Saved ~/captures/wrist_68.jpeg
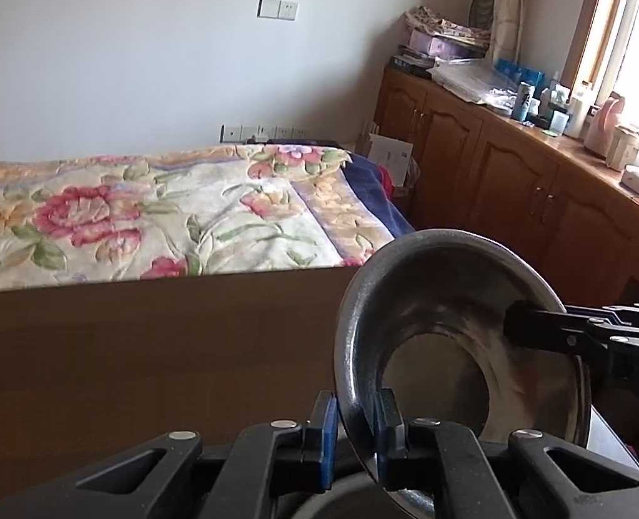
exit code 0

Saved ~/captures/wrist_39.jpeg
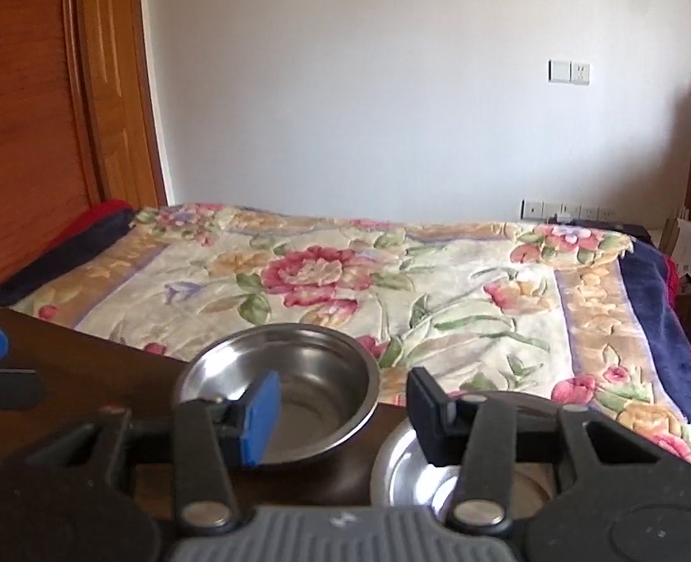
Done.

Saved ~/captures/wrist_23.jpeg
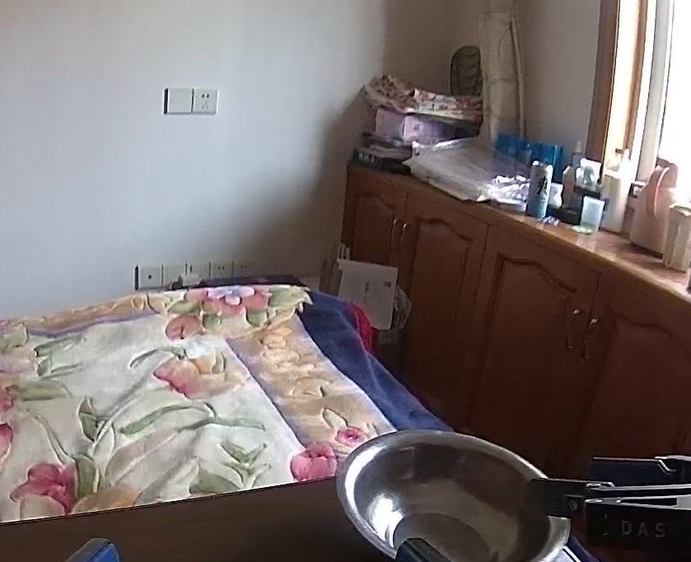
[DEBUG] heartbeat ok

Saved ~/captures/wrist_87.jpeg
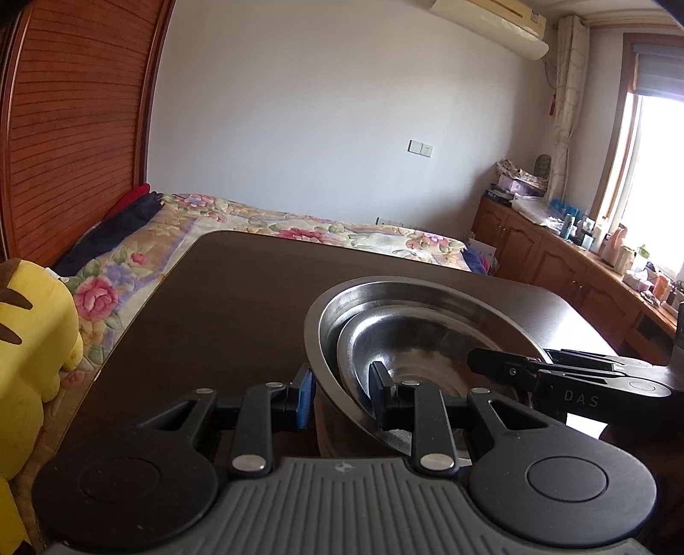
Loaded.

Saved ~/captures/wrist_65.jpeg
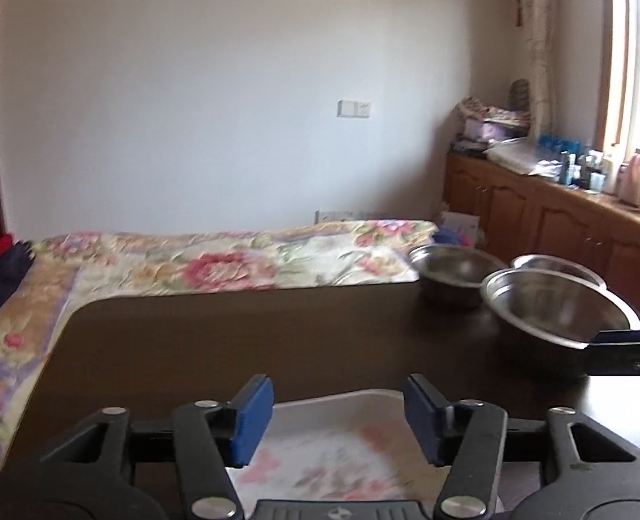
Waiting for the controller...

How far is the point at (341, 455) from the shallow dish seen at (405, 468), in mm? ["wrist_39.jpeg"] 60
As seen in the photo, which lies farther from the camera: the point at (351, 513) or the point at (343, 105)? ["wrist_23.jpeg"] point at (343, 105)
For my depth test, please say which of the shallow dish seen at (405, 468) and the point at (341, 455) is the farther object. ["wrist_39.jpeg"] point at (341, 455)
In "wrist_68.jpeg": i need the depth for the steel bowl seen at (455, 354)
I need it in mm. 209
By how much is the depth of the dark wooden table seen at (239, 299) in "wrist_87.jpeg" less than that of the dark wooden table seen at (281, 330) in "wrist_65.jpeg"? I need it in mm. 103
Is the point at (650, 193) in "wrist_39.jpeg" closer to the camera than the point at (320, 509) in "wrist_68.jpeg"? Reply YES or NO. NO
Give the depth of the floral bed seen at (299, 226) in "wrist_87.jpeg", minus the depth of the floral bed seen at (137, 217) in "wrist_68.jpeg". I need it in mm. 303
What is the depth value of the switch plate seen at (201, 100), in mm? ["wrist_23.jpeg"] 1922
